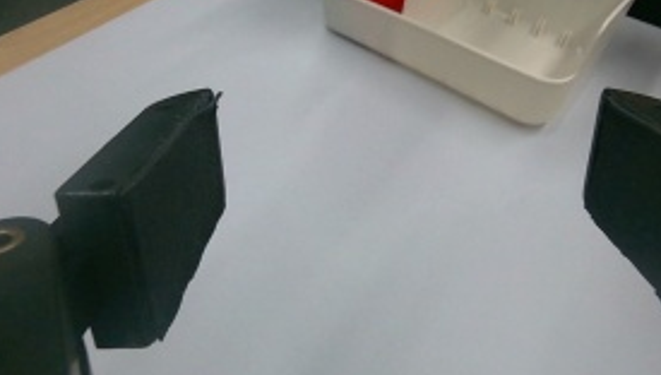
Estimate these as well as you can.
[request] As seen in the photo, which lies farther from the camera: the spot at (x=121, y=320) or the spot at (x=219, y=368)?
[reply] the spot at (x=219, y=368)
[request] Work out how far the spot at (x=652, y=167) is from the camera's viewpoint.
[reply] 8.3 centimetres
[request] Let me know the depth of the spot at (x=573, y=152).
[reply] 36.8 centimetres
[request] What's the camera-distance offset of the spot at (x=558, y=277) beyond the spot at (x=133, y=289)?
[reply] 22.5 centimetres
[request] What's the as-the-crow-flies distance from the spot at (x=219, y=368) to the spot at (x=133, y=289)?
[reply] 20.5 centimetres
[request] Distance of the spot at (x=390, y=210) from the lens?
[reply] 33.1 centimetres
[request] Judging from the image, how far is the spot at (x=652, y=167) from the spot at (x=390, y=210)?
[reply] 24.9 centimetres
